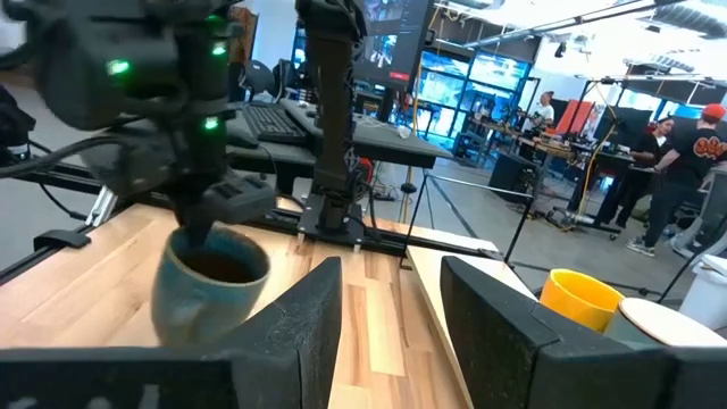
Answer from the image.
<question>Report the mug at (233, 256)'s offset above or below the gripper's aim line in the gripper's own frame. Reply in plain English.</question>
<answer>Move 11.9 centimeters down.</answer>
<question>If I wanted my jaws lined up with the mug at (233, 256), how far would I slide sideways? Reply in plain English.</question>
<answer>Looks like 13.7 centimeters left.</answer>
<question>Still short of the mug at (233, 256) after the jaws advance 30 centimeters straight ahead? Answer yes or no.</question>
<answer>no</answer>
